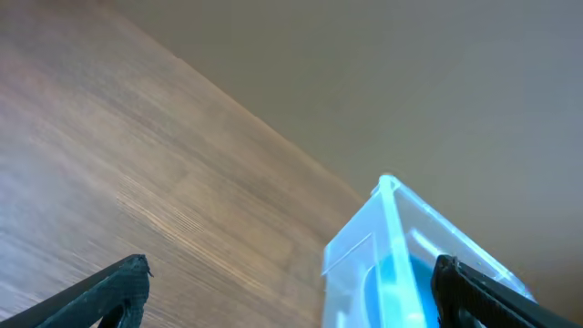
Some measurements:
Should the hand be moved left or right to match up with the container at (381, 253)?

right

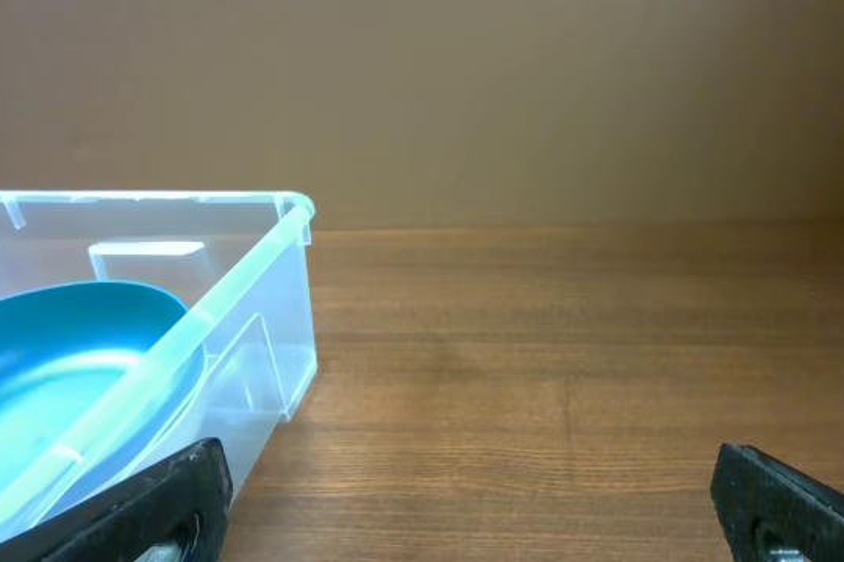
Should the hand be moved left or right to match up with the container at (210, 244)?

left

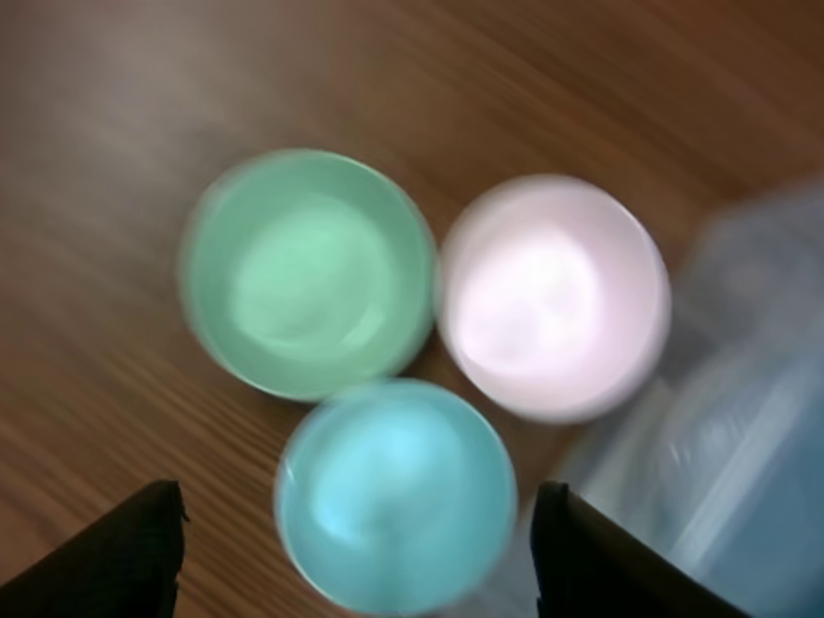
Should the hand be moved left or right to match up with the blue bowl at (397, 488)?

right

